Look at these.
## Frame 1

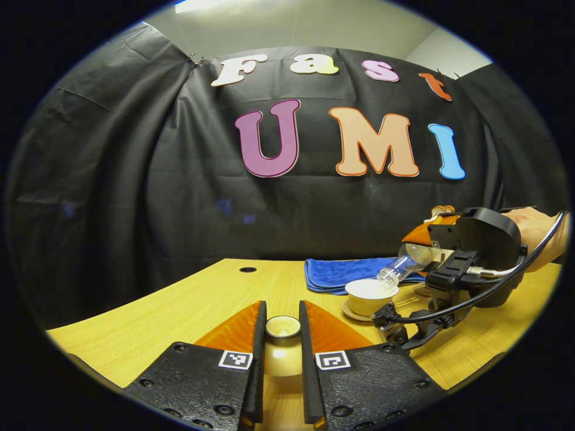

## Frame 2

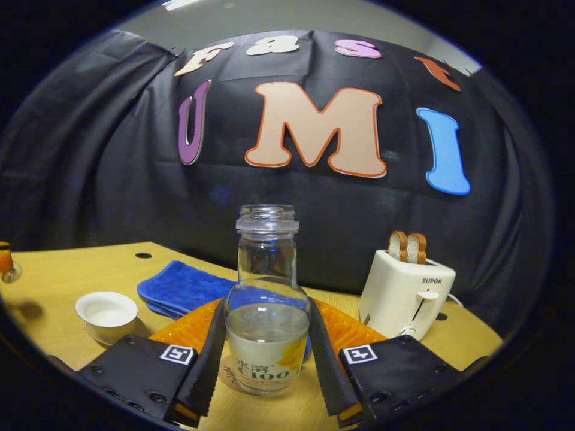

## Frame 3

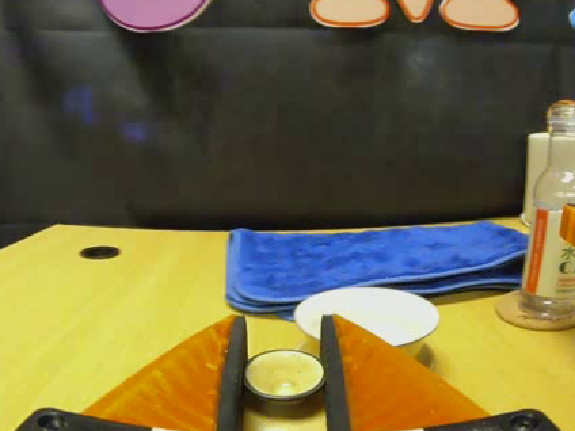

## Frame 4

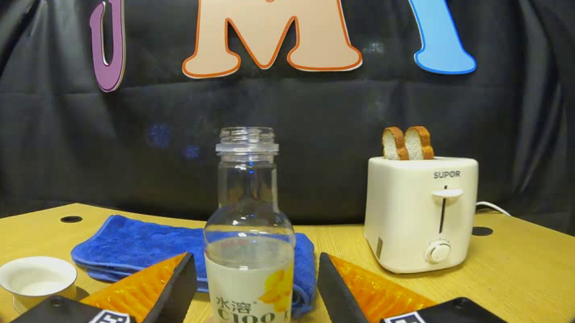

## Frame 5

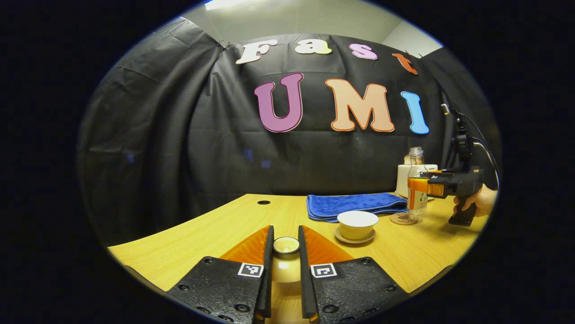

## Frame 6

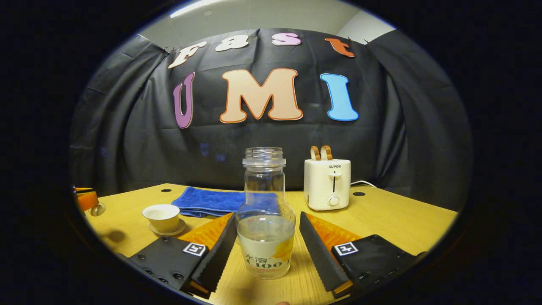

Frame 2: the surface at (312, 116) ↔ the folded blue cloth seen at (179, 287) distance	57.9 centimetres
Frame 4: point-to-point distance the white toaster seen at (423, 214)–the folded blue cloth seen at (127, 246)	41.4 centimetres
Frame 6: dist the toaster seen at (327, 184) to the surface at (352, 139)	35.2 centimetres
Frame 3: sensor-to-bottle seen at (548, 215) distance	30.3 centimetres
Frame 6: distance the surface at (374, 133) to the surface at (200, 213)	83.5 centimetres
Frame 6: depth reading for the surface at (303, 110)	48.5 centimetres
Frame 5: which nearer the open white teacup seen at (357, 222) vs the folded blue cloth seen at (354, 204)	The open white teacup
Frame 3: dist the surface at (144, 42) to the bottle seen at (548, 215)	58.4 centimetres
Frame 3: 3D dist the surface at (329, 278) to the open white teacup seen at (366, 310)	12.9 centimetres
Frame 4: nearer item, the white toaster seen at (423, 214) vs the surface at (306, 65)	The white toaster seen at (423, 214)
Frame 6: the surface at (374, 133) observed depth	48.0 centimetres
